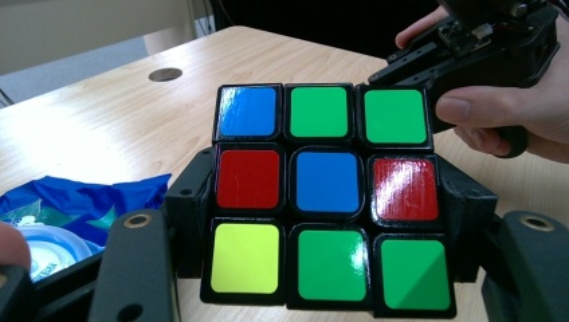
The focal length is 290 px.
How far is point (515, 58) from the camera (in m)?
0.154
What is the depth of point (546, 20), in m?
0.153
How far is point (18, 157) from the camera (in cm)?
28.8
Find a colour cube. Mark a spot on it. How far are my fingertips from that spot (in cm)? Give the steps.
Where the fingertips would meet: pixel (310, 177), depth ≈ 11.2 cm
Colour cube: pixel (326, 236), depth ≈ 7.4 cm
Ahead = object depth - fingertip depth = 7.4 - 11.2 = -3.8 cm
Right of the fingertips ≈ 0.0 cm
Down from the fingertips ≈ 1.3 cm
Straight-line distance = sqrt(ahead^2 + right^2 + down^2) = sqrt((-3.8)^2 + 0.0^2 + 1.3^2) = 4.0 cm
